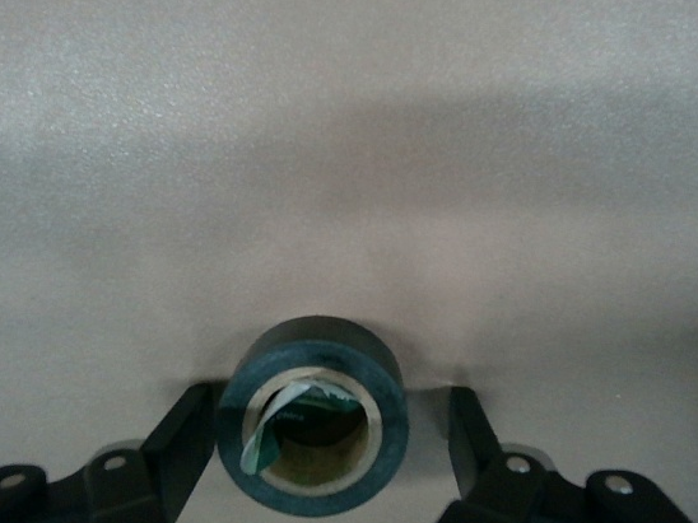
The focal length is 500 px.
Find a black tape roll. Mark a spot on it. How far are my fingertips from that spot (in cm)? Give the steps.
Where the fingertips would meet: pixel (329, 428), depth: about 16.4 cm
Black tape roll: pixel (319, 481), depth: about 13.0 cm
Ahead = object depth - fingertip depth = 13.0 - 16.4 = -3.4 cm
Right of the fingertips: about -0.1 cm
Down from the fingertips: about 0.1 cm
Straight-line distance = sqrt(ahead^2 + right^2 + down^2) = sqrt((-3.4)^2 + (-0.1)^2 + 0.1^2) = 3.4 cm
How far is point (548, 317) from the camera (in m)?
0.14
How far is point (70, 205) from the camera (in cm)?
13.5
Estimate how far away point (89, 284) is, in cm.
14.0
